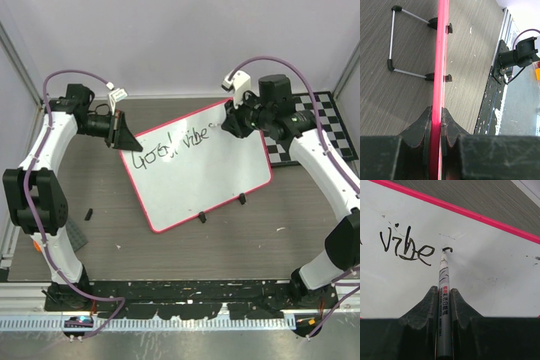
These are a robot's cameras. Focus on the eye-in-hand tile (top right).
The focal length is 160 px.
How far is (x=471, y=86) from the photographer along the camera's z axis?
53.1 cm

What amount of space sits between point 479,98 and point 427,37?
26.2 cm

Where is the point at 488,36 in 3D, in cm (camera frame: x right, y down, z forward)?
(15.3, -21.2, 65.5)

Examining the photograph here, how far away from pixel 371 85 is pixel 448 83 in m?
0.214

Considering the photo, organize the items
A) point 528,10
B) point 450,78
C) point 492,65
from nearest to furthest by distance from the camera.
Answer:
point 450,78 → point 492,65 → point 528,10

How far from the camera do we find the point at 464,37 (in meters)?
0.541

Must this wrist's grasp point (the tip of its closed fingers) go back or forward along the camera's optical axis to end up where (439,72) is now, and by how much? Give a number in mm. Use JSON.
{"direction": "back", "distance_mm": 36}

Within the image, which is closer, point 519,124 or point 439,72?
point 439,72

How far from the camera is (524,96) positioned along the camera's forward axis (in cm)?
82.0

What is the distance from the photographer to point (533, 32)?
2.925 feet

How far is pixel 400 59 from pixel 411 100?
9.7 cm

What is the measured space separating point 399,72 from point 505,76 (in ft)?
1.568

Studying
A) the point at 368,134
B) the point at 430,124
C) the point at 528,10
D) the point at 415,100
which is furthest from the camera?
the point at 528,10

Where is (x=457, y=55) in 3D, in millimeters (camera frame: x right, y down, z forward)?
(20, -106, 500)

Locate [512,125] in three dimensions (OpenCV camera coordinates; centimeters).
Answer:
(26.1, 14.8, 69.5)

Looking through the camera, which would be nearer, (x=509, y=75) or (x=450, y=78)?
(x=450, y=78)

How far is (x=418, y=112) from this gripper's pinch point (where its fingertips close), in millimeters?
236

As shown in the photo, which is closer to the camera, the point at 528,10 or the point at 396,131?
the point at 396,131

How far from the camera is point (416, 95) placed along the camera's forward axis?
376mm

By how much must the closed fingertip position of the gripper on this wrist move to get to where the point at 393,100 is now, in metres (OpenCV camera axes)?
(-0.106, 0.003, 0.185)

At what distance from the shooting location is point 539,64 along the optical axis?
1.011 meters

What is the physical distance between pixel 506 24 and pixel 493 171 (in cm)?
86.9

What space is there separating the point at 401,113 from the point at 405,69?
3.96 inches

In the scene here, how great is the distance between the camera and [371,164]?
0.030 metres

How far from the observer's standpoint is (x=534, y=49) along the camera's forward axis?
1.850 feet

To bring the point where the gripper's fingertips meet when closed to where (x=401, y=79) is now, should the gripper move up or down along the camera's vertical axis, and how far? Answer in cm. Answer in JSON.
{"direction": "up", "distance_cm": 4.3}

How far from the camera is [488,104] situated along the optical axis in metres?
0.586
